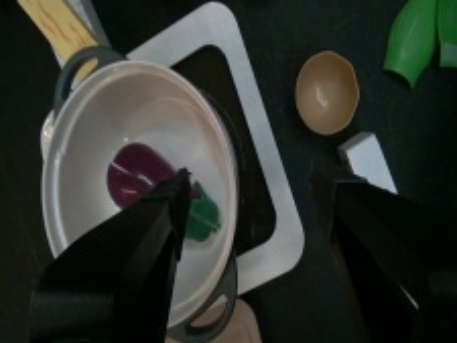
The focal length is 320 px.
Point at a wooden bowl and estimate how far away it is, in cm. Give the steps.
Position in the image: (330, 86)
Endpoints: (295, 93), (358, 93)
Size in pixels = 358 - 295 = 63 px
Physical size: about 4.0 cm
Distance from the camera = focal length * physical size / size in pixels = 320 * 4.0 / 63 = 20.3 cm
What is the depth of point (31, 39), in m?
0.266
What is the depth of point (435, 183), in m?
0.223
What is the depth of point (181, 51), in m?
0.236
